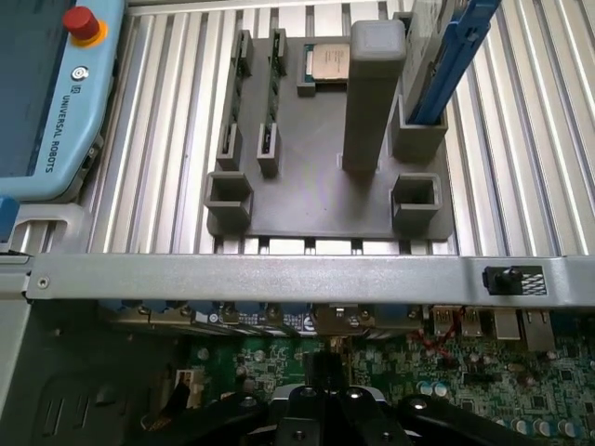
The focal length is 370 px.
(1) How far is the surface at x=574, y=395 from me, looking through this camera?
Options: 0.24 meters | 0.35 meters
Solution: 0.24 meters
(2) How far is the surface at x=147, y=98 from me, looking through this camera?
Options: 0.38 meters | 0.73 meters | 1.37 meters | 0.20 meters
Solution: 0.38 meters
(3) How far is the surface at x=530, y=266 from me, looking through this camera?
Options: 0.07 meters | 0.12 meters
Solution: 0.12 meters
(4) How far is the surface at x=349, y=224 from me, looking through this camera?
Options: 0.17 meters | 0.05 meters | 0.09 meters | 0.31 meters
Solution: 0.31 meters
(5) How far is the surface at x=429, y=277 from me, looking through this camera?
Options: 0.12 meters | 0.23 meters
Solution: 0.12 meters
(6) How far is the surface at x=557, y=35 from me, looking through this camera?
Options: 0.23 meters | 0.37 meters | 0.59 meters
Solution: 0.37 meters
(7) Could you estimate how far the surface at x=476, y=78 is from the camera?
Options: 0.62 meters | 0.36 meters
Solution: 0.36 meters
